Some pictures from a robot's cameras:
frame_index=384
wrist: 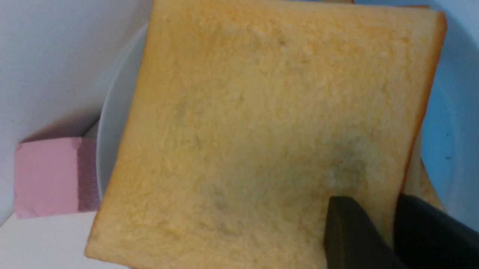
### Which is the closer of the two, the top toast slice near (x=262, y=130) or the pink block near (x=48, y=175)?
top toast slice

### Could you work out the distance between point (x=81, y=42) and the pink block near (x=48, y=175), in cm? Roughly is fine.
6

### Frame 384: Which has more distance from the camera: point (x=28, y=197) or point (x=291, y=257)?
point (x=28, y=197)

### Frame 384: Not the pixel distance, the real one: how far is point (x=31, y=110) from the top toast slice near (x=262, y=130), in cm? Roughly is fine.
11

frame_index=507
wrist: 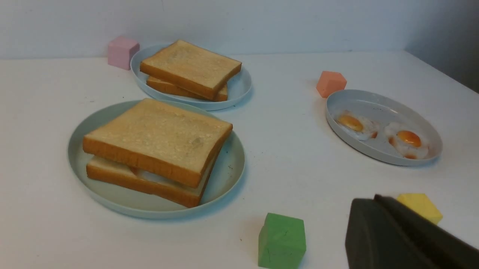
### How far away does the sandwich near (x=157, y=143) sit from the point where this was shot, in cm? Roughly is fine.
33

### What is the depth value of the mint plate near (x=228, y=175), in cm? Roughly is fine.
39

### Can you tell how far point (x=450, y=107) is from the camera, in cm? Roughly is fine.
70

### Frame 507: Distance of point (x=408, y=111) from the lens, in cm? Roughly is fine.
59

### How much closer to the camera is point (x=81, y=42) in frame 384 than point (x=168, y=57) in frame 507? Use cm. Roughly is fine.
35

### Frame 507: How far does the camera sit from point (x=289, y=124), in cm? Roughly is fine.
52

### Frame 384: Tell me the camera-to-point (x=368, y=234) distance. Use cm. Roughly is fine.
9

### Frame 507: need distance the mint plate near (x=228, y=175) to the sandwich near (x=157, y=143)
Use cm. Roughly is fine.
10

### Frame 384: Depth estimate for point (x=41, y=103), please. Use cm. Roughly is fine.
16

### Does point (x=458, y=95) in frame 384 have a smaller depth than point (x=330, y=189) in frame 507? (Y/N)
Y

